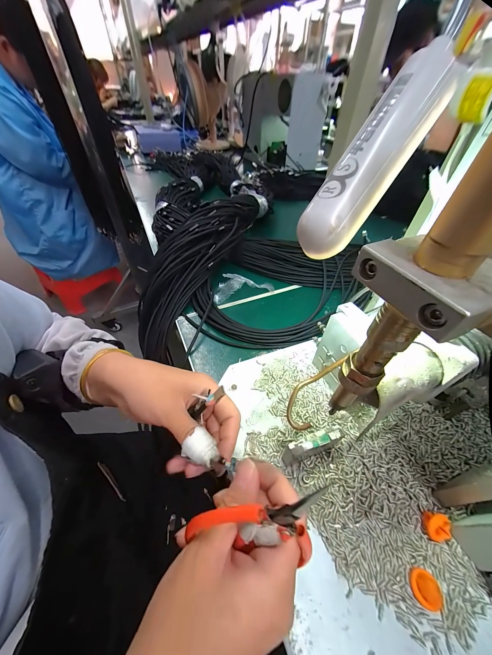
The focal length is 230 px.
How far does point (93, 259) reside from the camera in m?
1.414

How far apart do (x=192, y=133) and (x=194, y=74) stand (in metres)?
0.310

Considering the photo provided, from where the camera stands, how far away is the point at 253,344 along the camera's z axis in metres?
0.329

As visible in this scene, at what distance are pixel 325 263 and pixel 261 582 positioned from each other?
1.359 feet

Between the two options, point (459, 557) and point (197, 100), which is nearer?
point (459, 557)

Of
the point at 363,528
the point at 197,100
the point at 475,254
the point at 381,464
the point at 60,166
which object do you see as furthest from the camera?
the point at 197,100

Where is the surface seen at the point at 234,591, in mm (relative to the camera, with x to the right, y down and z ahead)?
(-5, 126, 111)

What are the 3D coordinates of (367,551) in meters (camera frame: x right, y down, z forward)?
(0.093, 0.172, 0.178)

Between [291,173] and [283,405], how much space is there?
2.758ft

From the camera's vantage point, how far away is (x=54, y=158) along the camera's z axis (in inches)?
36.88

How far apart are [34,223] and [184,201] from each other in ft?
2.983

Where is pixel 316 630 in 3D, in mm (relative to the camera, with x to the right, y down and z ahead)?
(46, 198, 152)

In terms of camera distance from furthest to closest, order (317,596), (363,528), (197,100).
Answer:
1. (197,100)
2. (363,528)
3. (317,596)

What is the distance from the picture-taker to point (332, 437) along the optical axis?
193 millimetres

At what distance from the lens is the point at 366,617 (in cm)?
15.7

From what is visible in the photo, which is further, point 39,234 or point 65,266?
point 65,266

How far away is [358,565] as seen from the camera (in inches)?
6.81

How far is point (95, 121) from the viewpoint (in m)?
0.818

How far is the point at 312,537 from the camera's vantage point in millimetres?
183

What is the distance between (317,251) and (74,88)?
1.093m

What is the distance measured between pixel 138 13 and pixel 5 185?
1844 millimetres

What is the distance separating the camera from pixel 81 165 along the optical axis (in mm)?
920

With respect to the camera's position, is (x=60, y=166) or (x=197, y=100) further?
(x=197, y=100)
